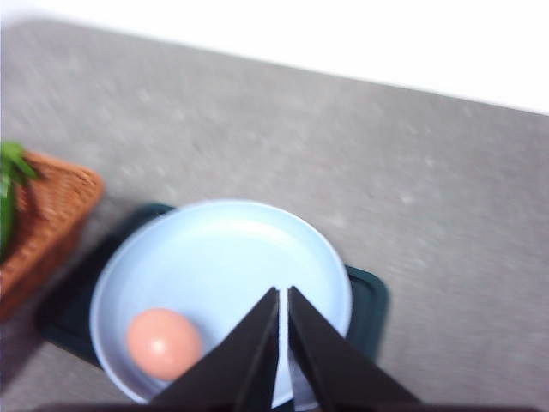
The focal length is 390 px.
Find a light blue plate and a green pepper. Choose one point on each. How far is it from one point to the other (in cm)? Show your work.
Light blue plate: pixel (208, 257), depth ≈ 36.3 cm
Green pepper: pixel (15, 169), depth ≈ 37.1 cm
Offset in the image plane ≈ 20.3 cm
Depth offset = 37.1 - 36.3 = 0.8 cm
Distance = √(offset in the image plane² + depth offset²) = √(20.3² + 0.8²) = 20.3 cm
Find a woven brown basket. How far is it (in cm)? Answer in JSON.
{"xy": [56, 203], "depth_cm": 38.5}
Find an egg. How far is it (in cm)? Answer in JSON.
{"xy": [163, 341], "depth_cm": 26.1}
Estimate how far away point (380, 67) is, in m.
0.642
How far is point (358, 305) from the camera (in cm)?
33.6
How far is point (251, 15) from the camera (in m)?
0.667
